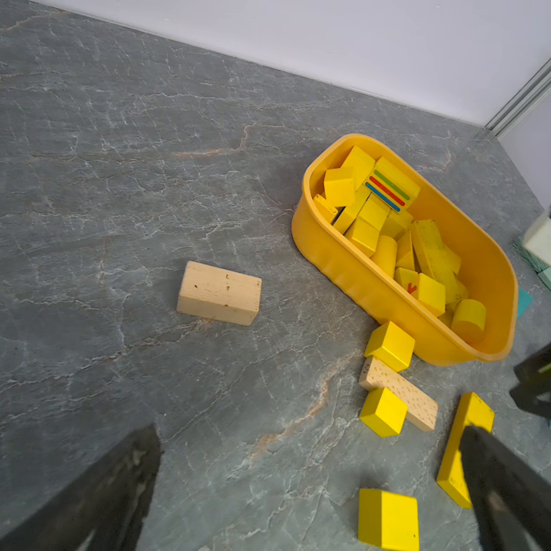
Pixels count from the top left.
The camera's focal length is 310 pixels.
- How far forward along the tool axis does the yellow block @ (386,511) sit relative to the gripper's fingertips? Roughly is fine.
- That'd be 6 centimetres.
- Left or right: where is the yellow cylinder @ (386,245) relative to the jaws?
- Right.
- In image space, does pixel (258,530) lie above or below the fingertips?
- In the 2D image, pixel (258,530) is below the fingertips.
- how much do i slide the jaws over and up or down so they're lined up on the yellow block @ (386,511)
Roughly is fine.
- Just 6 centimetres to the right and 14 centimetres down.
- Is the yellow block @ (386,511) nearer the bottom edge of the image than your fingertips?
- Yes.
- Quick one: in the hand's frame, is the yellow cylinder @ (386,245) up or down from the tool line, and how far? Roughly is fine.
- For the arm to point straight at the yellow cylinder @ (386,245), its up/down shift in the end effector's frame is 4 centimetres down.
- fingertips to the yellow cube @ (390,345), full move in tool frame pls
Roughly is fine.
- In the tool frame, the offset from the fingertips to the yellow cube @ (390,345) is 8 centimetres to the right, 9 centimetres down and 15 centimetres forward.
